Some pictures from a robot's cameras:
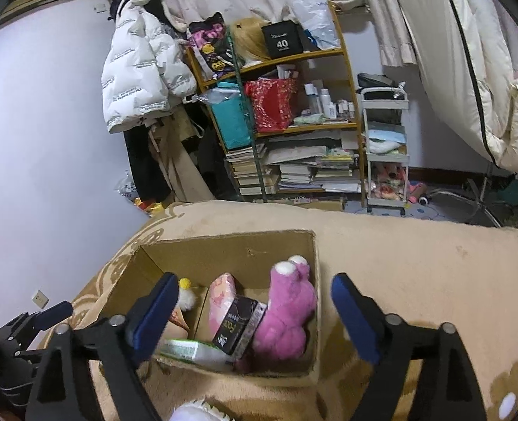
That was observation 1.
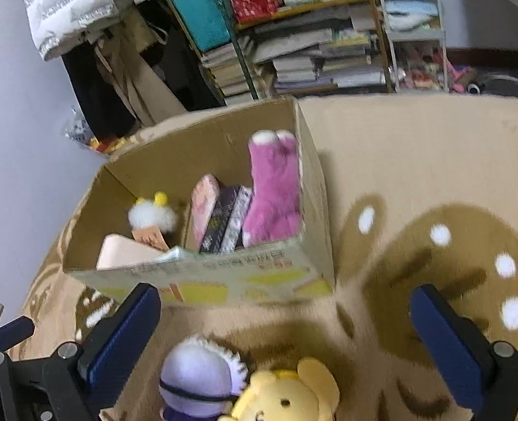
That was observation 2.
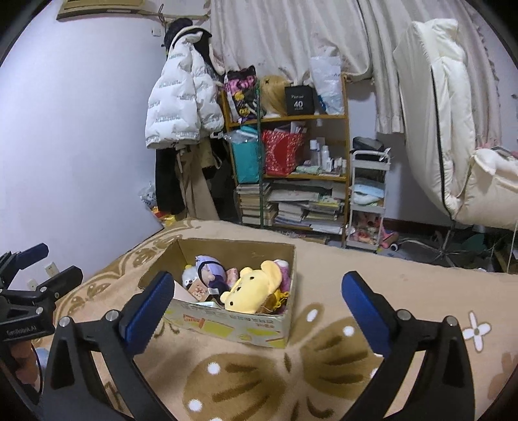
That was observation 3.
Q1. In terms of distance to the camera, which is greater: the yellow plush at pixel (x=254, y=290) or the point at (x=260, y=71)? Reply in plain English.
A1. The point at (x=260, y=71) is further.

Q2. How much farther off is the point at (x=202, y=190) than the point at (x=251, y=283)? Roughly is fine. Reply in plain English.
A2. Roughly 0.98 m.

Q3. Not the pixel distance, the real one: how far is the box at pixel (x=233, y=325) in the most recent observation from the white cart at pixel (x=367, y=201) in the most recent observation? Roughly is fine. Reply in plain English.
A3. It comes to 0.91 m.

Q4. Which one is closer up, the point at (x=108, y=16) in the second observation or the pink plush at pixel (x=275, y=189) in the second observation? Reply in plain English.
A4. The pink plush at pixel (x=275, y=189) in the second observation is closer to the camera.

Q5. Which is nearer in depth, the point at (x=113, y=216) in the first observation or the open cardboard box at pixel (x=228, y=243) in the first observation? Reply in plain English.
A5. The closer one is the open cardboard box at pixel (x=228, y=243) in the first observation.

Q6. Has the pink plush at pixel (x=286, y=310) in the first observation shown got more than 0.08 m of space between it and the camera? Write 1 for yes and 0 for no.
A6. 1

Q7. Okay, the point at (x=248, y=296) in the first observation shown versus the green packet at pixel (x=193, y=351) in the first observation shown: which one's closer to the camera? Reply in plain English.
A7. Should be the green packet at pixel (x=193, y=351) in the first observation shown.

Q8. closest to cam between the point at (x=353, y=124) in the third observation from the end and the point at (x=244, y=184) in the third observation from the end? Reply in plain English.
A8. Pretty sure it's the point at (x=353, y=124) in the third observation from the end.

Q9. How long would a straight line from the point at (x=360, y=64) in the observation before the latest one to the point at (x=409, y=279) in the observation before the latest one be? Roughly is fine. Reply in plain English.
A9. Estimated: 0.94 m.

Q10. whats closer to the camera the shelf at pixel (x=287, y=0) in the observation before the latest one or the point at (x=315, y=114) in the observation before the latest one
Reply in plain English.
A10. The point at (x=315, y=114) in the observation before the latest one is closest.

